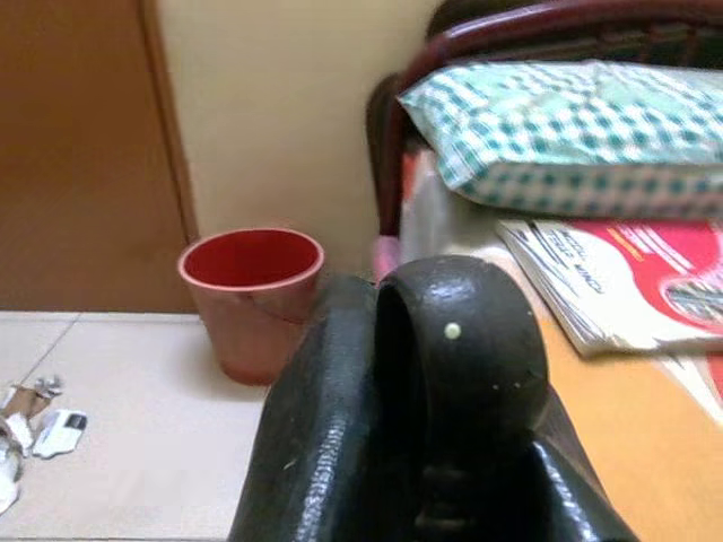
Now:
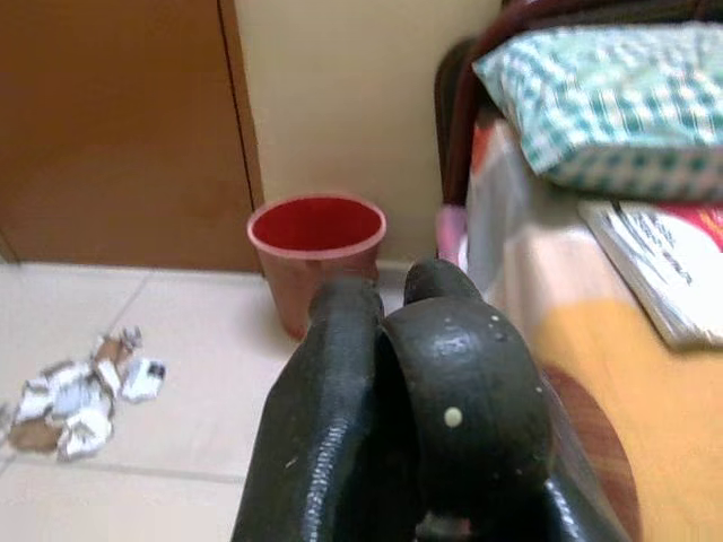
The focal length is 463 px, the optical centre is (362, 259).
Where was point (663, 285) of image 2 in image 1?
[573, 295]
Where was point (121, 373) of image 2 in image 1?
[34, 427]
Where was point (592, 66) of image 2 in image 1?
[502, 93]
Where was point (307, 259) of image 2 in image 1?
[243, 293]
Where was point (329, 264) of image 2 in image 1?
[266, 298]
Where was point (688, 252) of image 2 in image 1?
[598, 264]
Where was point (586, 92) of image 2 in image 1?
[496, 115]
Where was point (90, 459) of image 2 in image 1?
out of view
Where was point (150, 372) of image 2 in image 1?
[69, 424]
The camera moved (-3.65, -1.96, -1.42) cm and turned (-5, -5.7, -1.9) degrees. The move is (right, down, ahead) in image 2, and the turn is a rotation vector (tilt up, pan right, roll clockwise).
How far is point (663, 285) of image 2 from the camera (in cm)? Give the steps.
Match in image 1: (573, 295)
Lens distortion: small
Corrected for the turn = (573, 295) rotated by (5, 5.7, 1.9) degrees = (630, 263)
Shift in x = 630 − 663 = -33 px
Pixels from centre = 630 − 362 = 268 px
Depth = (focal length × move right − pixels from centre × move ahead) / shift = (463 × (-3.65) − 268 × (-1.42)) / (-33) = (-1689.95 − (-380.56)) / (-33) = -1309.39 / (-33) = 39.7 cm
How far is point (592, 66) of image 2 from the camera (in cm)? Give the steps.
Match in image 1: (502, 93)
Lens distortion: small
Corrected for the turn = (502, 93) rotated by (5, 5.7, 1.9) degrees = (567, 44)
Shift in x = 567 − 592 = -25 px
Pixels from centre = 567 − 362 = 205 px
Depth = (focal length × move right − pixels from centre × move ahead) / shift = (463 × (-3.65) − 205 × (-1.42)) / (-25) = (-1689.95 − (-291.1)) / (-25) = -1398.85 / (-25) = 56.0 cm
